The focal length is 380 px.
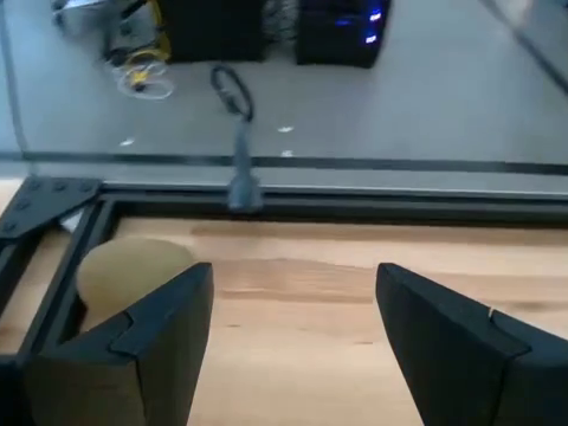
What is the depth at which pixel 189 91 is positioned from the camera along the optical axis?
1998mm

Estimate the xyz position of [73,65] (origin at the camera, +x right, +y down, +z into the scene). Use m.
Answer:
(-1.221, -0.857, 2.150)

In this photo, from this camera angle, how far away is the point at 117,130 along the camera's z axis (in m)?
1.765

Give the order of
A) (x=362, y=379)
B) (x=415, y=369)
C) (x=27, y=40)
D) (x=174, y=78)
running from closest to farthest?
(x=415, y=369) < (x=362, y=379) < (x=174, y=78) < (x=27, y=40)

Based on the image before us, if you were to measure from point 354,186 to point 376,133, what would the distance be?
1.623m

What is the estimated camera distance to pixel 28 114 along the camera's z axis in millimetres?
1834

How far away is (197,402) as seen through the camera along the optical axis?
206 mm

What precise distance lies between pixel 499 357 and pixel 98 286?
211 millimetres

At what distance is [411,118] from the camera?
6.329 feet

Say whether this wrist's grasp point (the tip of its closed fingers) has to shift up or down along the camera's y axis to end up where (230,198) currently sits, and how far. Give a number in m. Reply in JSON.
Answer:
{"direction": "up", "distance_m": 0.031}

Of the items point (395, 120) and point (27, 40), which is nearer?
point (395, 120)

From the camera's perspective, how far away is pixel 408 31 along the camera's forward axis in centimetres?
260.0

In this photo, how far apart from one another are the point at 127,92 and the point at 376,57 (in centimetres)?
138.2

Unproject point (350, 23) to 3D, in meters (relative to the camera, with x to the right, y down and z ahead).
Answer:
(0.348, -0.998, 2.033)

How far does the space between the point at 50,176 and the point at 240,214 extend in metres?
0.153

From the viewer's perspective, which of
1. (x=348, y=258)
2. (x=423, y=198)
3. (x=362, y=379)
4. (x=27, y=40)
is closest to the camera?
(x=362, y=379)

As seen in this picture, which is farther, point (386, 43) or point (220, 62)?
point (386, 43)

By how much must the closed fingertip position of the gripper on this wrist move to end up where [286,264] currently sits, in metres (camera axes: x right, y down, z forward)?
(-0.002, 0.016, 0.160)

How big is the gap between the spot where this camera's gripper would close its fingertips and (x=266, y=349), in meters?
0.134

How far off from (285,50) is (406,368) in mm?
2432

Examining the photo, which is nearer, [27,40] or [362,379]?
[362,379]

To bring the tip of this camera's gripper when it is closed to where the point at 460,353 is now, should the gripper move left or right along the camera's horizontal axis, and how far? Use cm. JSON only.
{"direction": "right", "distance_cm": 2.8}

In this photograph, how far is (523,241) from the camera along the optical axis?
0.956ft

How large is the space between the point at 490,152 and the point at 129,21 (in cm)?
212.1

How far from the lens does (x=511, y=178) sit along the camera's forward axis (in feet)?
5.465

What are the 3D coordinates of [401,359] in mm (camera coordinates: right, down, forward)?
(28, 35, 94)

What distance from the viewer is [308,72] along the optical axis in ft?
7.176
